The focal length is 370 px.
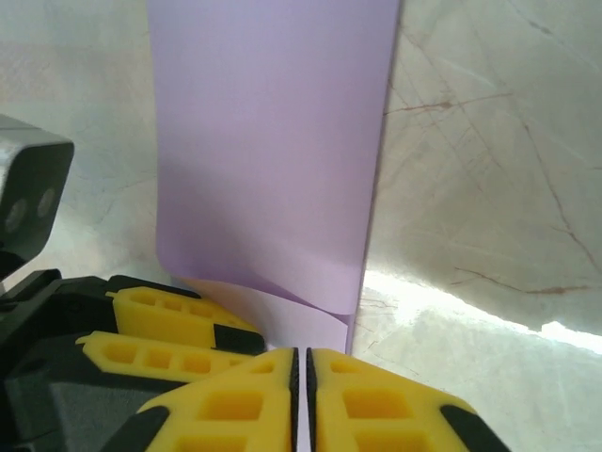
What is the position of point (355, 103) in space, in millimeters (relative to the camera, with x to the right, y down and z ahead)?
(17, -35, 105)

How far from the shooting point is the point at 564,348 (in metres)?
0.094

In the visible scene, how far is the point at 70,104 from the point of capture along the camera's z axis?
18.6 centimetres

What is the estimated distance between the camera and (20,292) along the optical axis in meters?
0.144

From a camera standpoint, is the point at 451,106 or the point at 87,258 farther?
the point at 87,258

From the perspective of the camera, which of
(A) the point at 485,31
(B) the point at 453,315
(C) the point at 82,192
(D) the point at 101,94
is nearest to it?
(A) the point at 485,31

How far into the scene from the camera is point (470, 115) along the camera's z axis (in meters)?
0.090

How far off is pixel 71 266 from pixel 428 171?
0.236 m

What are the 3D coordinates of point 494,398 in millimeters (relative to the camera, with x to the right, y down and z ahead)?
(59, 51, 109)

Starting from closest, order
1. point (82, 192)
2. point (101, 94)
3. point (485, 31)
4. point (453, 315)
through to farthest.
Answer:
point (485, 31)
point (453, 315)
point (101, 94)
point (82, 192)

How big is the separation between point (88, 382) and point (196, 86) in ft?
0.338

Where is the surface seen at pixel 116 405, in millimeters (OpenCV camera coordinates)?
(-49, 48, 100)

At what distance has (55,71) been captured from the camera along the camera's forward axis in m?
0.185

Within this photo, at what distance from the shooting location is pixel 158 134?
156 mm

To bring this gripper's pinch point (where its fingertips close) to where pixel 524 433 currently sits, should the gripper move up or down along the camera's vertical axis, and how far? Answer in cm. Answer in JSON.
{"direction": "down", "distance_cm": 2.5}

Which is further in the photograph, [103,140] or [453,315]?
[103,140]

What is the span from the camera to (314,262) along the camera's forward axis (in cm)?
13.0

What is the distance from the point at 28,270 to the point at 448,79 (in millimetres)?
319

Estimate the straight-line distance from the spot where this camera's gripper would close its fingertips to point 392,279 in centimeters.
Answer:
4.1

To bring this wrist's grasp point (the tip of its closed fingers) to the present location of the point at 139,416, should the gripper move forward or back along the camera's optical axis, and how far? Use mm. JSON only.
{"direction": "back", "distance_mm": 32}

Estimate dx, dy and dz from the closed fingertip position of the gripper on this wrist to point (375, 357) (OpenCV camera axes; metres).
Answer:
(0.026, 0.010, 0.035)

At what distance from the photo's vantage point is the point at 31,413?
9.9 cm

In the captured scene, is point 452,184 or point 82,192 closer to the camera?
point 452,184

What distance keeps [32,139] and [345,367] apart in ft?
0.340

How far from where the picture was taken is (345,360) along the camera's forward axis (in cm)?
8.1

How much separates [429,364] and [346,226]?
5.1 cm

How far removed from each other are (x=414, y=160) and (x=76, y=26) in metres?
0.163
